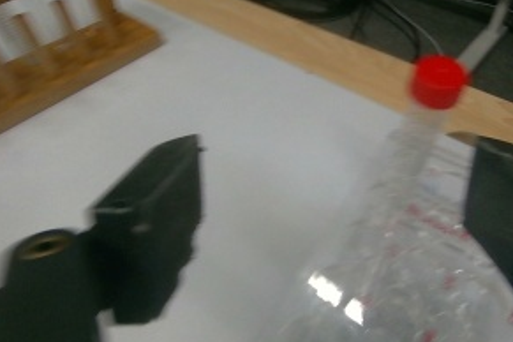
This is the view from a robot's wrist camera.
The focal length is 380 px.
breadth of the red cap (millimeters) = 20
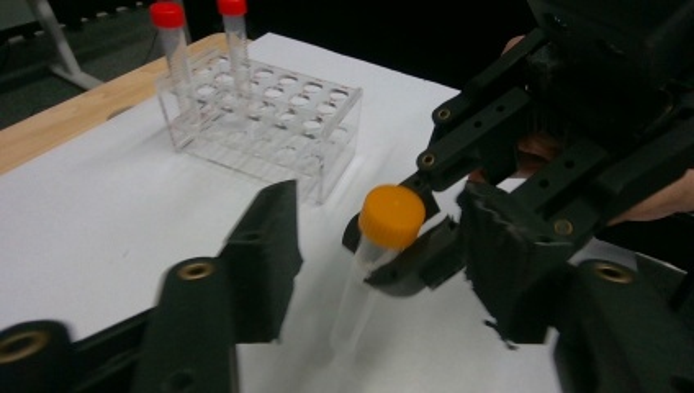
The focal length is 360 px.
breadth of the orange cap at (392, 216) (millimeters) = 21
